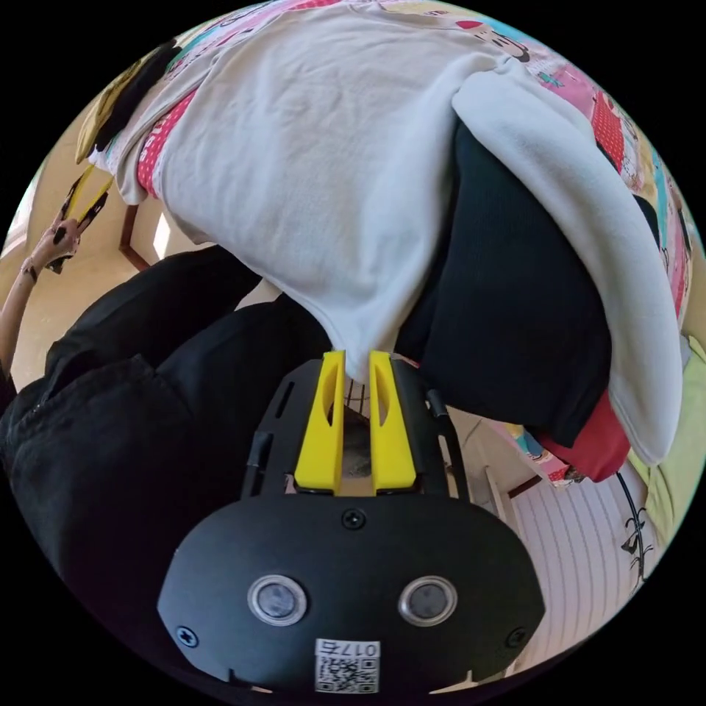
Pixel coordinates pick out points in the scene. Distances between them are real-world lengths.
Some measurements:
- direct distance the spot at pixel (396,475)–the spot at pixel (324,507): 1 in
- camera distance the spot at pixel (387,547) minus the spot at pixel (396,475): -1 in
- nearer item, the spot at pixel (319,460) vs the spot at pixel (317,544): the spot at pixel (317,544)
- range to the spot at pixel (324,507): 2 in
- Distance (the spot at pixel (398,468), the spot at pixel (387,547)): 1 in
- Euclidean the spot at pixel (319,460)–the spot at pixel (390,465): 1 in
